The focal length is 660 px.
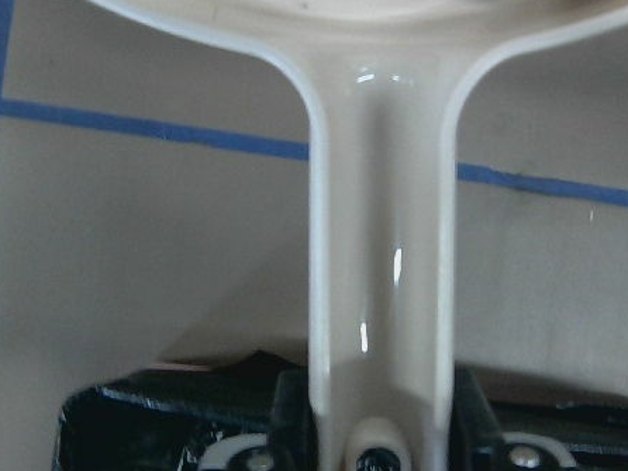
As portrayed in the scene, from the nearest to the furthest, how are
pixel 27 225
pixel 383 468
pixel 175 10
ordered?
1. pixel 383 468
2. pixel 175 10
3. pixel 27 225

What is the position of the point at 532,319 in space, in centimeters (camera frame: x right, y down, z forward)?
(12.5, 4.8, 37.3)

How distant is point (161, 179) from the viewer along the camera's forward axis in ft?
1.193

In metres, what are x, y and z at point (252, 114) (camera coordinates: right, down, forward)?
(-0.034, -0.067, 0.366)

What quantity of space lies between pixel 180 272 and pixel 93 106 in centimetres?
10.2

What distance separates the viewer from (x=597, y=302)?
374mm

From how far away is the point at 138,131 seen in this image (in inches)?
14.27

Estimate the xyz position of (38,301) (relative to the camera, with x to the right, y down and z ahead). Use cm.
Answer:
(-14.9, 3.6, 36.1)

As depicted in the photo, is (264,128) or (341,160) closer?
(341,160)

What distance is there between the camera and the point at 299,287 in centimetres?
36.7

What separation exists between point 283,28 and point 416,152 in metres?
0.049

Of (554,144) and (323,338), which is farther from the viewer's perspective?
(554,144)

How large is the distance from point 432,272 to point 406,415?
3.4 centimetres

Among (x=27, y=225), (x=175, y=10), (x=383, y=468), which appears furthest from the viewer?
(x=27, y=225)

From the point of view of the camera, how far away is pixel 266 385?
0.298 metres

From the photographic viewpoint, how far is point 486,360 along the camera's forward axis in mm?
371

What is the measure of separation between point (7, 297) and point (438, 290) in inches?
11.40

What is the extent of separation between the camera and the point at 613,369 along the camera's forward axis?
375 millimetres

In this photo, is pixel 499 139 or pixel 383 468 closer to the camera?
pixel 383 468

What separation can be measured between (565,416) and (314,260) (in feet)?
0.826

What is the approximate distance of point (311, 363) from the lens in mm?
147

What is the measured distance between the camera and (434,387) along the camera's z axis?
145 mm

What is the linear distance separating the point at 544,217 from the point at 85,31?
10.81 inches
